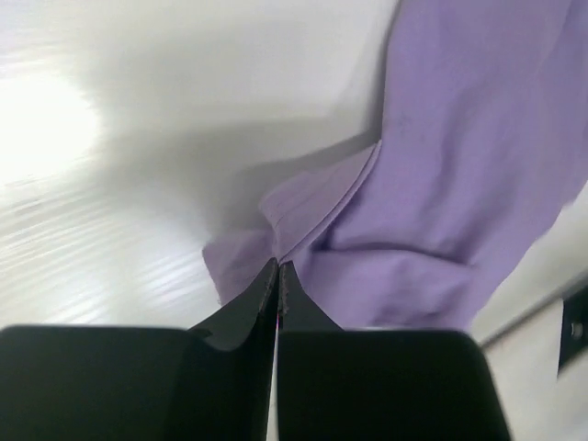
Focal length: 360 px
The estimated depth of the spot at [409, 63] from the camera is 24cm.
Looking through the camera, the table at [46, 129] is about 18cm away.
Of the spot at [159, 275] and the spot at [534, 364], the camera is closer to the spot at [159, 275].
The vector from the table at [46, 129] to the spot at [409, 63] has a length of 22cm.
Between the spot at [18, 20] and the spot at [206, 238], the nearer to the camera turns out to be the spot at [18, 20].
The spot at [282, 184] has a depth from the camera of 24cm.
